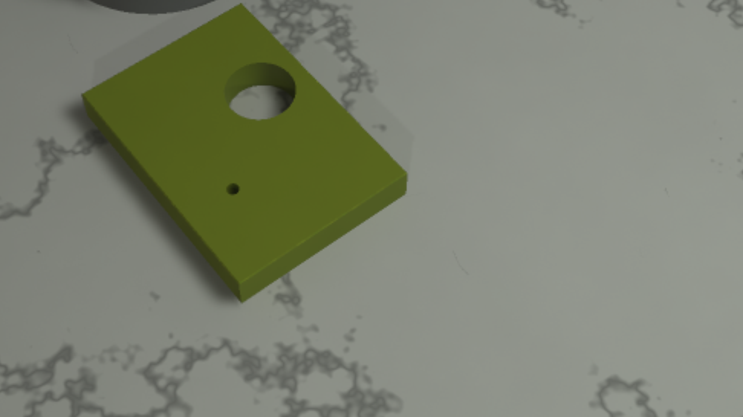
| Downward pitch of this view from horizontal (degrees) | 58 |
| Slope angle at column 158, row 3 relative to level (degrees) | 89 |
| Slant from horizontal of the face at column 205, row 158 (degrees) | 0 |
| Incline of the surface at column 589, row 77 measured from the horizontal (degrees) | 0 |
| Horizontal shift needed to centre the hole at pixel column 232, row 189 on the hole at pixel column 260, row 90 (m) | 0.05 |
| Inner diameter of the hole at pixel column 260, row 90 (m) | 0.03 |
